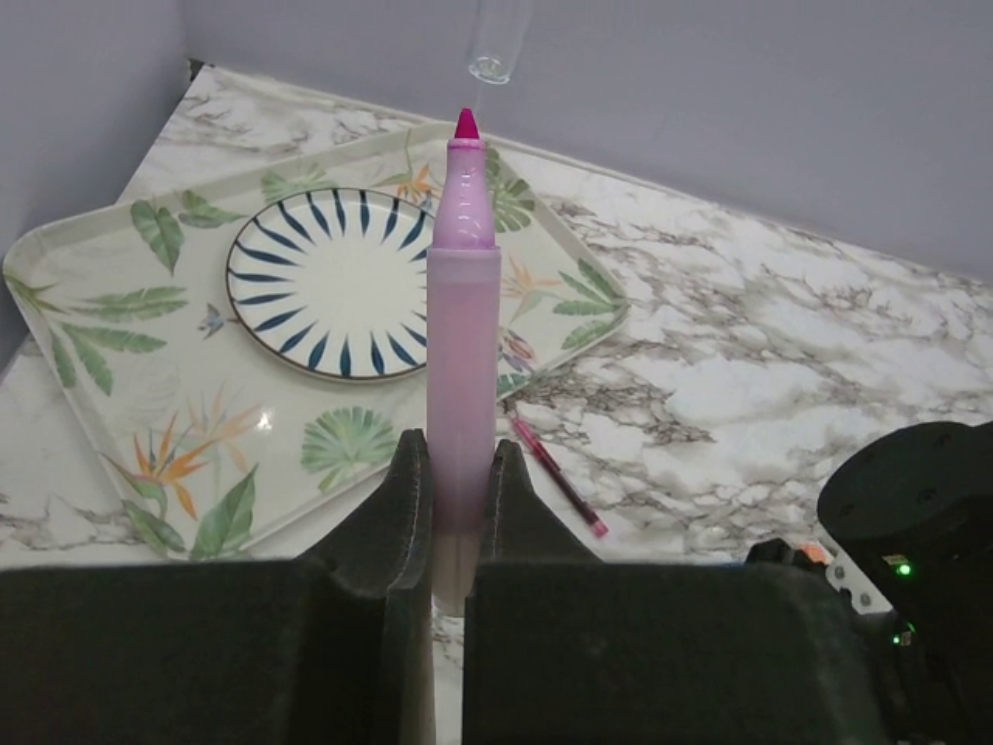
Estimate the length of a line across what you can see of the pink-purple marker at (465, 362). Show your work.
Physical size ≈ 1.4 cm
Endpoints: (427, 362), (497, 362)
Size in the image = 497 - 427 = 70 px
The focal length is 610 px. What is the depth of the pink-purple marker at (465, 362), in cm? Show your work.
Depth = focal length · physical size / size in the image = 610 · 1.4 / 70 = 12.2 cm
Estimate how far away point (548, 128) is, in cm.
68.6
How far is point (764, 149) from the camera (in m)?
0.681
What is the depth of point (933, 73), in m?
0.593
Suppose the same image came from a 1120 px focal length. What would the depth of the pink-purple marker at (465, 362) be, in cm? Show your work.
Depth = focal length · physical size / size in the image = 1120 · 1.4 / 70 = 22.4 cm
